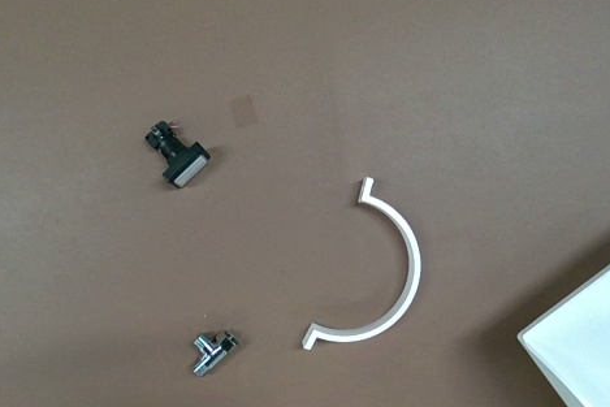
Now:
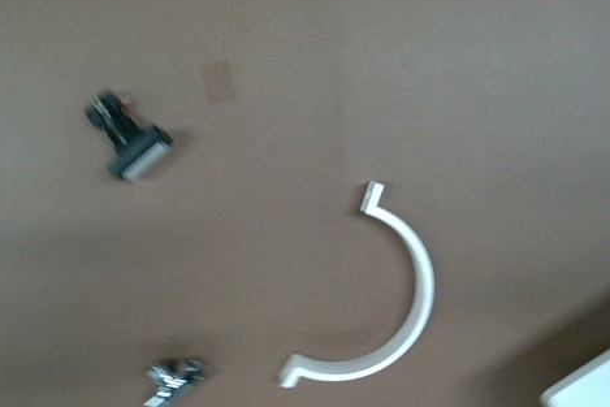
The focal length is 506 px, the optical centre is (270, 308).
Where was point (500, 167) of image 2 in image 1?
[465, 161]
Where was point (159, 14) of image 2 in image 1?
[199, 66]
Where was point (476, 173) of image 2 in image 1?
[447, 167]
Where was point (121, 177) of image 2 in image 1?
[172, 184]
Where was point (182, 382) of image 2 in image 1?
[221, 350]
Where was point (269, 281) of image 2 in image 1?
[289, 262]
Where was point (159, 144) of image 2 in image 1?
[201, 157]
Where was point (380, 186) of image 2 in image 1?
[371, 179]
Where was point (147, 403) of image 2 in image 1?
[193, 370]
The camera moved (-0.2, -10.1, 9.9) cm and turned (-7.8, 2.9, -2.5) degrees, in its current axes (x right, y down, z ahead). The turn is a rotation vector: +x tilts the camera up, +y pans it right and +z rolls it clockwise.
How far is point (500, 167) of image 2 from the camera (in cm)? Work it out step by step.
Same point in image 1: (465, 161)
Lens distortion: small
Without the rotation = (465, 161) rotated by (7.8, -2.9, 2.5) degrees = (453, 95)
Shift in y = 95 − 167 = -72 px
Pixels from centre = 95 − 308 = -213 px
Depth = (focal length × move down − pixels from centre × move ahead) ÷ shift = (506 × (-10.1) − (-213) × 9.9) ÷ (-72) = (-5110.6 − (-2108.7)) ÷ (-72) = -3001.9 ÷ (-72) = 41.7 cm
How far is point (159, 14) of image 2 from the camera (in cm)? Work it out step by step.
Same point in image 1: (199, 66)
Lens distortion: small
Without the rotation = (199, 66) rotated by (7.8, -2.9, 2.5) degrees = (179, -32)
Shift in y = -32 − 14 = -46 px
Pixels from centre = -32 − 308 = -340 px
Depth = (focal length × move down − pixels from centre × move ahead) ÷ shift = (506 × (-10.1) − (-340) × 9.9) ÷ (-46) = (-5110.6 − (-3366)) ÷ (-46) = -1744.6 ÷ (-46) = 37.9 cm
